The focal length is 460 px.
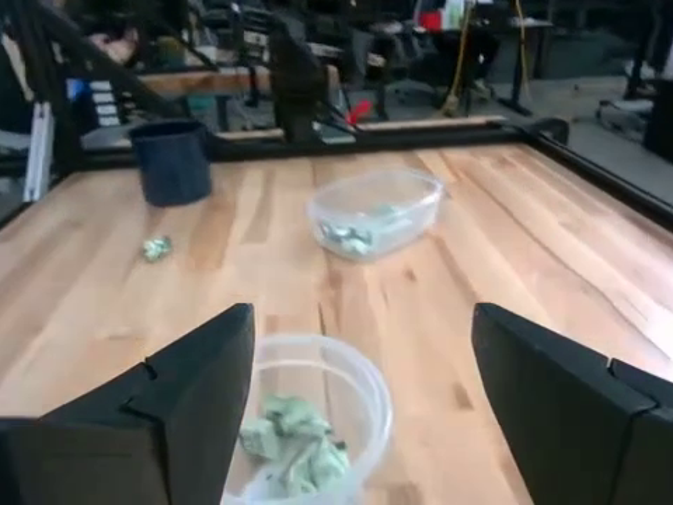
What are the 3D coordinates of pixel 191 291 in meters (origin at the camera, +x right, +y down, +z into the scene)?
(-0.127, 0.034, 0.398)

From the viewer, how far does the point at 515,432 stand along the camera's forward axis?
0.295 ft

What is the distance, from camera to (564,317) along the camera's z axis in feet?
1.144

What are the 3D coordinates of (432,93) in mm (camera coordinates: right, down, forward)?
(875, -1455, 4176)

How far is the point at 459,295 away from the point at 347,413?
6.13 inches

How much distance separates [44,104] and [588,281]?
0.720 metres

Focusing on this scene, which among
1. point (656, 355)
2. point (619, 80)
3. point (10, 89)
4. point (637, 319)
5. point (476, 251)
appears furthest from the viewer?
point (619, 80)

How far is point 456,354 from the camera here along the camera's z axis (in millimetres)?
317

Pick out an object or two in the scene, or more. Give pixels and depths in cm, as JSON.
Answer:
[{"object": "black cup", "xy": [173, 159], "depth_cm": 53.9}]

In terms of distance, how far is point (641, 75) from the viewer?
11.994 ft

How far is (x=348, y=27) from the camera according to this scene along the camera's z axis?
1.688ft

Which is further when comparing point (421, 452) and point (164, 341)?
point (164, 341)

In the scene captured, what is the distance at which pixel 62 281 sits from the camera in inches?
16.53

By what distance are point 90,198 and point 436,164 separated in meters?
0.481

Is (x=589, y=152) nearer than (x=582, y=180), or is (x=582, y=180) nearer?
(x=582, y=180)

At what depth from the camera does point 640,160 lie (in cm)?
297.3

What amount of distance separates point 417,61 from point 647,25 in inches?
69.20

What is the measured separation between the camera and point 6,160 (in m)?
0.701
